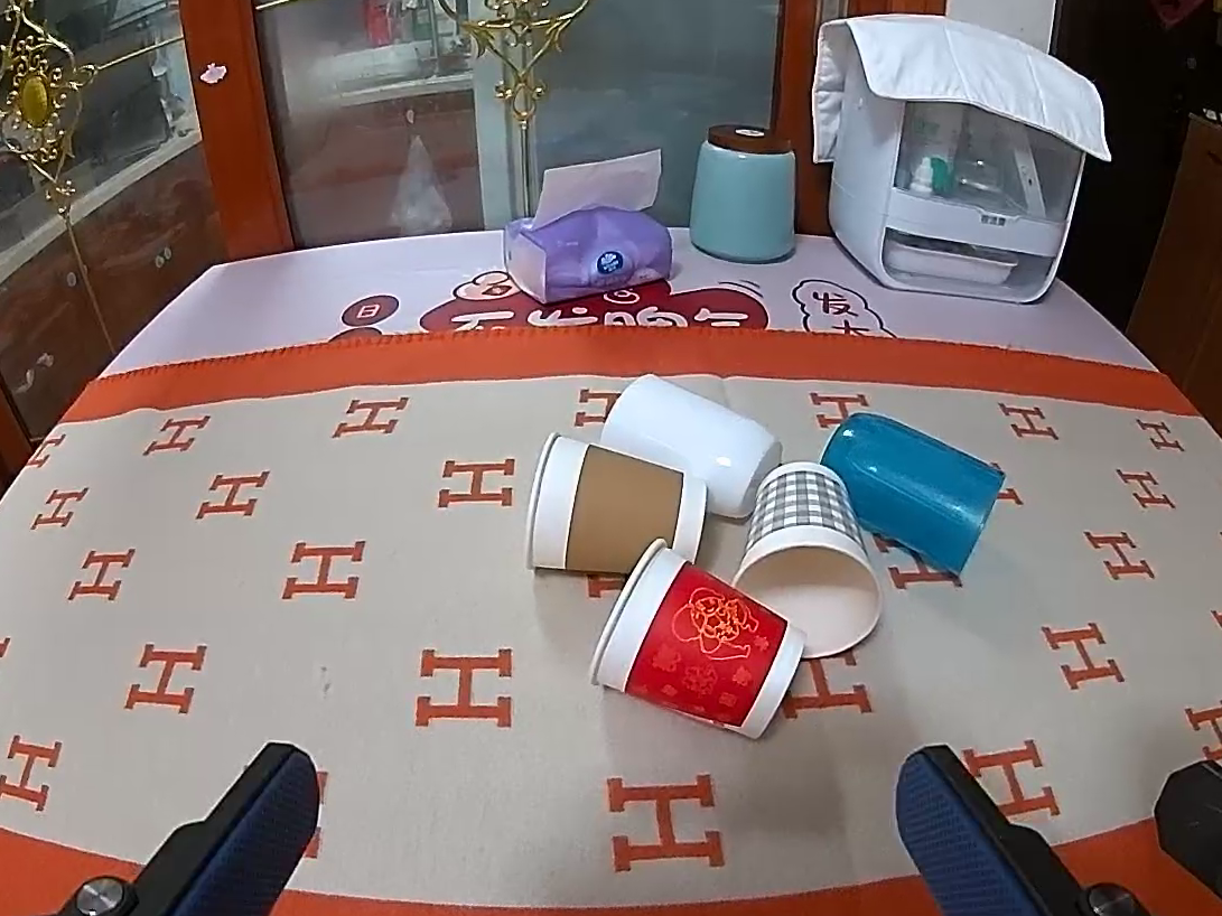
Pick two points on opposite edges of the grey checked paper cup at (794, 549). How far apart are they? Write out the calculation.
Real size ≈ 9.7 cm
Edges: (766, 479), (837, 653)
Apparent size = sqrt((837 - 766)^2 + (653 - 479)^2) = 188 px
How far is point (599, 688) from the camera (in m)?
0.328
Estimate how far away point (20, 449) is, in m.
0.939
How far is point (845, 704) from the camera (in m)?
0.319
